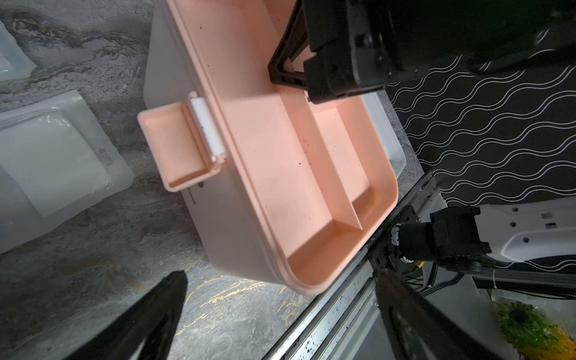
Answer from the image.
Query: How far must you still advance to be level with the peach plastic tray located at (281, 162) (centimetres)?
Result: About 9.6 centimetres
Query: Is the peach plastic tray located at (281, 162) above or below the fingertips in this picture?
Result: Above
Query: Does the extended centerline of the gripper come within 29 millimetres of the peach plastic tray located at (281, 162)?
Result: Yes
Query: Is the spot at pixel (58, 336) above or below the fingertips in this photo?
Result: Below
